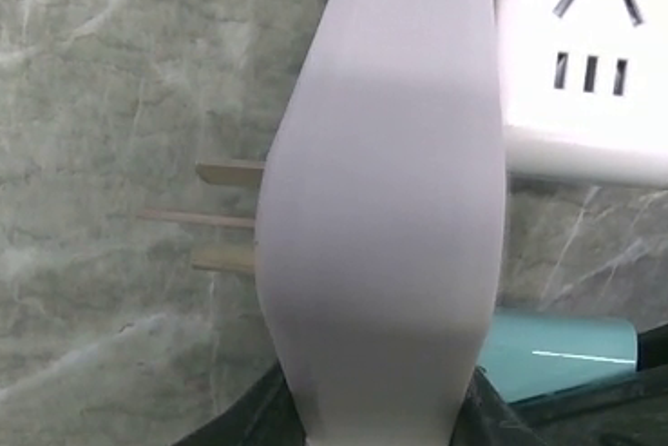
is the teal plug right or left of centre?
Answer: Right.
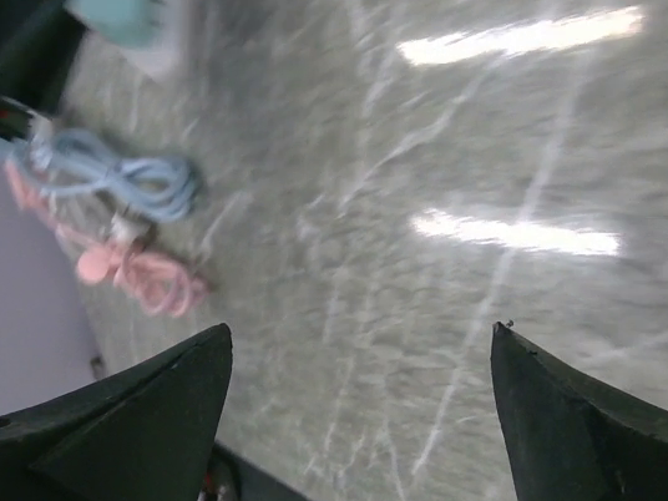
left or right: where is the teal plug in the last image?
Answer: Left.
